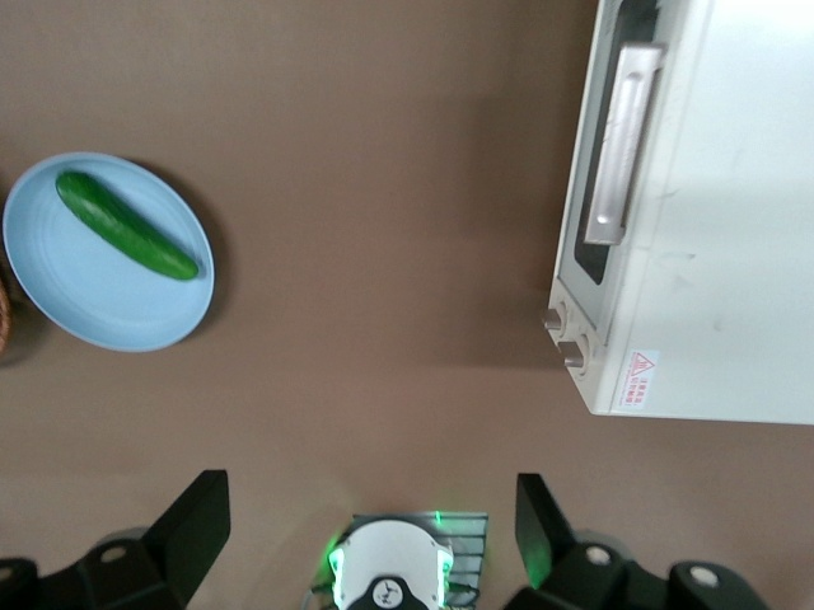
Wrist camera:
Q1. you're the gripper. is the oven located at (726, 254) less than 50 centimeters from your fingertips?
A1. Yes.

